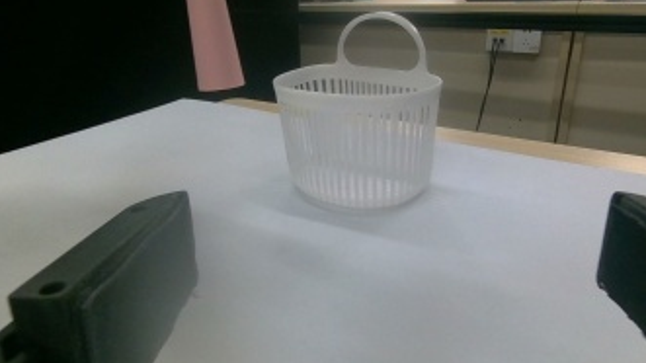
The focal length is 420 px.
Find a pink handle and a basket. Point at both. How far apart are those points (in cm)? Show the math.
Pink handle: at (219, 75), depth ≈ 27.3 cm
Basket: at (358, 110), depth ≈ 29.7 cm
Offset in the image plane ≈ 9.2 cm
Depth offset = 29.7 - 27.3 = 2.4 cm
Straight-line distance = √(offset in the image plane² + depth offset²) = √(9.2² + 2.4²) = 9.5 cm
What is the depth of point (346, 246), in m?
0.29
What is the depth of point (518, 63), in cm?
140.3
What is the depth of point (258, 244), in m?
0.30
